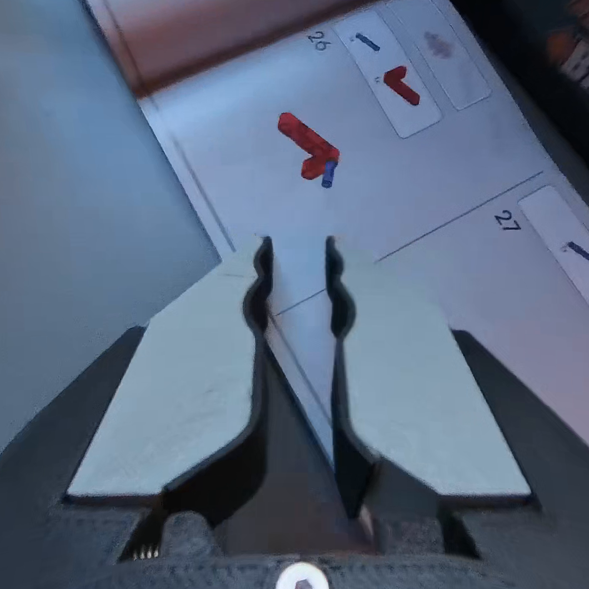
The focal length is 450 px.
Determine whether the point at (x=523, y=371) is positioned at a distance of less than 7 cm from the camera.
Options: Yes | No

No

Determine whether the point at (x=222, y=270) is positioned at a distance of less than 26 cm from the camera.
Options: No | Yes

Yes

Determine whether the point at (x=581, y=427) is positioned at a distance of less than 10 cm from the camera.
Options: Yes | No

No

